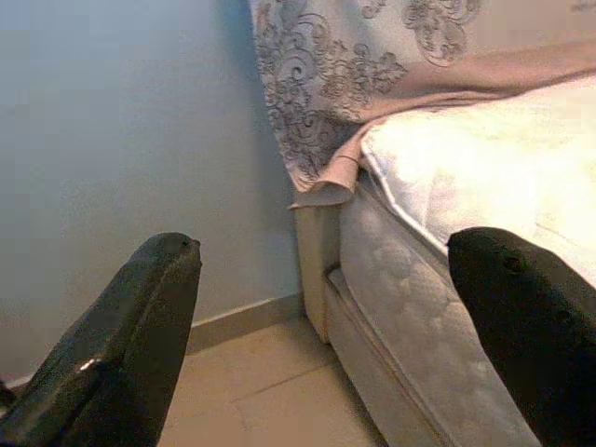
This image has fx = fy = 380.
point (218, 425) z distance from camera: 80.6 cm.
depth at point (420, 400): 55.2 cm.
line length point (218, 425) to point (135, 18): 78.4 cm.
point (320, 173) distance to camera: 64.3 cm.
